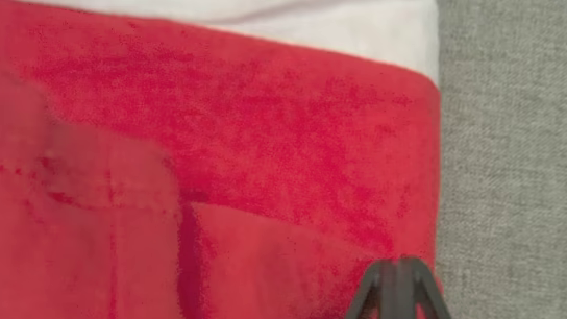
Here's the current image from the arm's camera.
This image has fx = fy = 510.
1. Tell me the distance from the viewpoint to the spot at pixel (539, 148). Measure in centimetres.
13.6cm
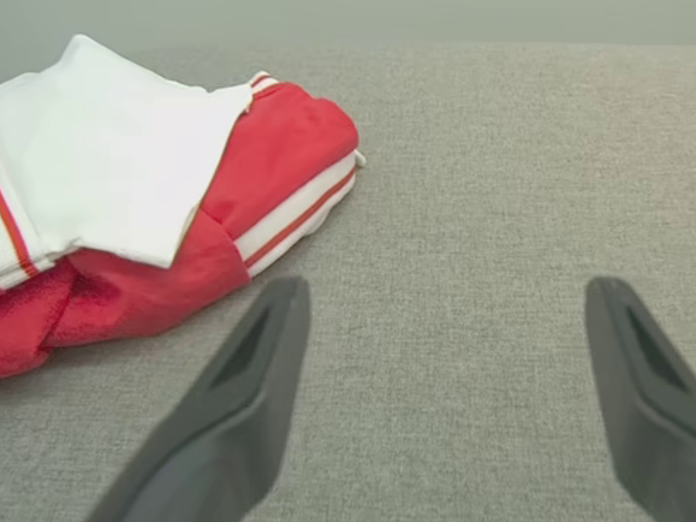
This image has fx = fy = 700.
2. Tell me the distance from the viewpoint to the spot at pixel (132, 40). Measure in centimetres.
86.0cm
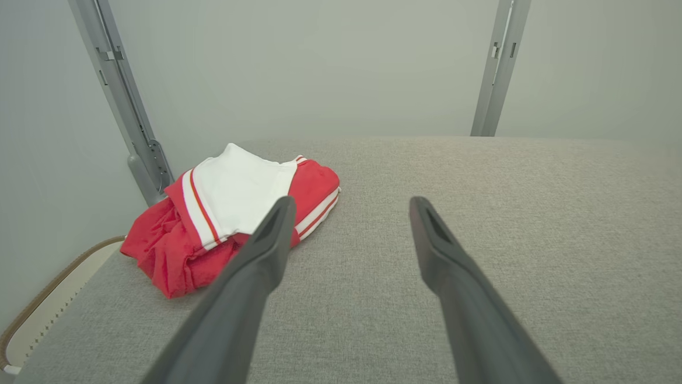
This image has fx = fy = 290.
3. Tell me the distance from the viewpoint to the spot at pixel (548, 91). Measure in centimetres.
75.9cm
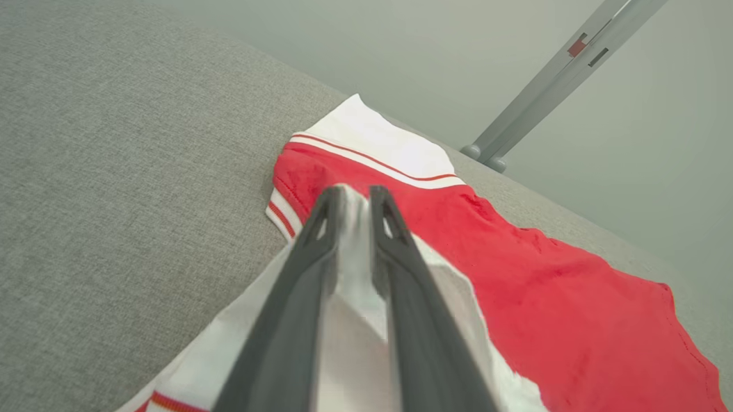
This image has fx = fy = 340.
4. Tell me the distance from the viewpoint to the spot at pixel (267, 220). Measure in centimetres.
20.1cm
